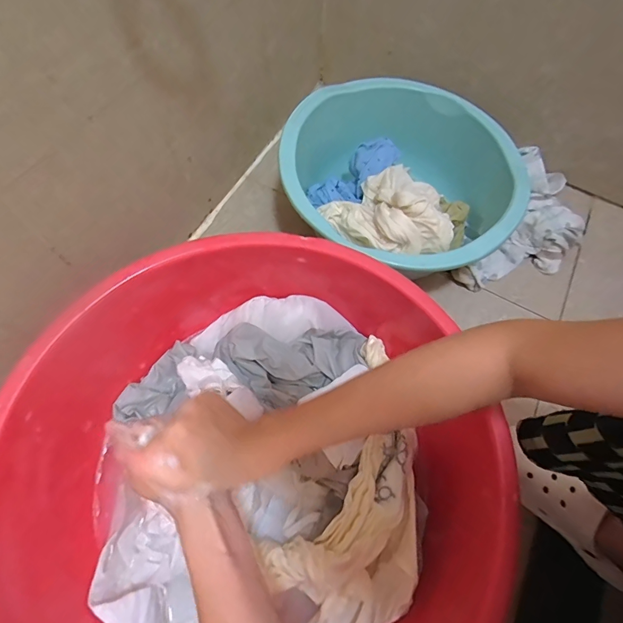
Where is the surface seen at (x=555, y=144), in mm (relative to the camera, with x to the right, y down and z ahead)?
(460, -315, 718)

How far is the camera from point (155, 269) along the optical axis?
18.19 inches

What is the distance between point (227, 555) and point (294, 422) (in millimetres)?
110

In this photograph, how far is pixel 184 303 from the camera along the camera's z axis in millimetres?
542

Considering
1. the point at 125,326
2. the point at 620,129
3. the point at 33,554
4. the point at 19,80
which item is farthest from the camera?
the point at 620,129

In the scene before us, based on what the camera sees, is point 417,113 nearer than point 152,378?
No

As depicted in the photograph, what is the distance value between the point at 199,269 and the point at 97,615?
0.375m

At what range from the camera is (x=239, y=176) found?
74.1 centimetres

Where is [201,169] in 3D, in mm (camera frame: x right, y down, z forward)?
(-172, -224, 628)

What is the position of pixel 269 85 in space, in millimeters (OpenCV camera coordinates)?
(-74, -404, 697)

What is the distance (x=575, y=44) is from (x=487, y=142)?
197mm

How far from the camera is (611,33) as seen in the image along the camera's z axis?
562 millimetres

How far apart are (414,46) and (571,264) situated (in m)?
0.505

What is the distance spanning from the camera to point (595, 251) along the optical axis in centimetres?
72.8

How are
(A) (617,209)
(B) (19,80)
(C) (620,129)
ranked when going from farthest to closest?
1. (A) (617,209)
2. (C) (620,129)
3. (B) (19,80)

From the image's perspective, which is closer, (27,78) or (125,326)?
(27,78)

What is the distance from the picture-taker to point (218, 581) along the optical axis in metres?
0.311

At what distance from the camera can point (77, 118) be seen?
1.351 feet

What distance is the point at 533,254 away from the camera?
0.697 metres

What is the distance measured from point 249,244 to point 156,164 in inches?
7.54

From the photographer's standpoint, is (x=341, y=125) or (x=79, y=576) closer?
(x=79, y=576)

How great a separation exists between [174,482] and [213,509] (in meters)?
0.044

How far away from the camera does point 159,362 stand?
1.870 feet
